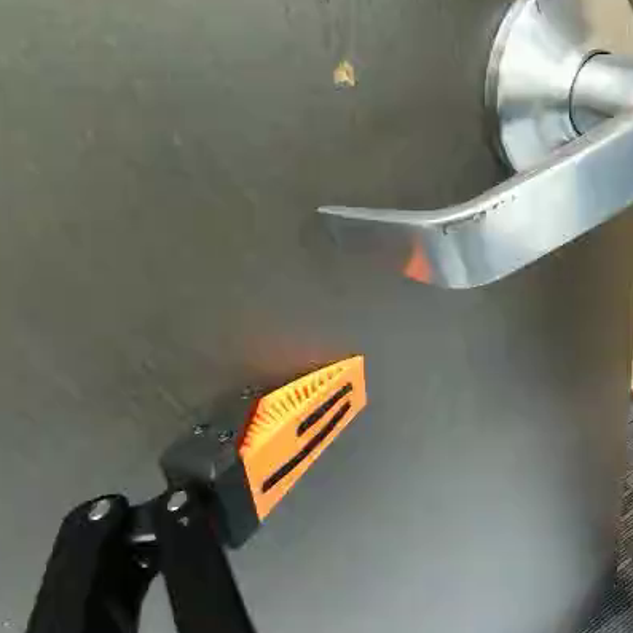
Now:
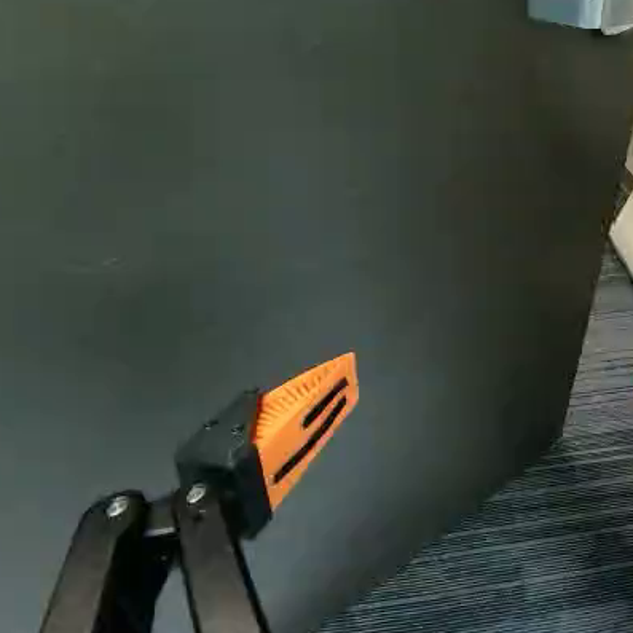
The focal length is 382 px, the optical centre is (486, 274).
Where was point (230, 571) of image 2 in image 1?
on the gripper
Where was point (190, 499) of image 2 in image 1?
on the gripper
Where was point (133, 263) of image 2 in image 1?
out of view
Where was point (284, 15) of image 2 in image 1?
out of view
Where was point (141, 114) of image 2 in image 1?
out of view
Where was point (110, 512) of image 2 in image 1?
on the gripper
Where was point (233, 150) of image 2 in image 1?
out of view
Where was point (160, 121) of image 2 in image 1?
out of view
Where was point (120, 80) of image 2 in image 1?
out of view
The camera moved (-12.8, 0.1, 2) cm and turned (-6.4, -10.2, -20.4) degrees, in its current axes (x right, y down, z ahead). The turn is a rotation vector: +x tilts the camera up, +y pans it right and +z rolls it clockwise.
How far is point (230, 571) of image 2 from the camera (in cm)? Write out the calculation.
Match in image 1: it moves with the camera, so can't triangulate
Depth by eye ≈ 8.6 cm
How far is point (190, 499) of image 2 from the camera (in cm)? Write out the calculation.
Match in image 1: it moves with the camera, so can't triangulate
Depth by eye ≈ 10.1 cm
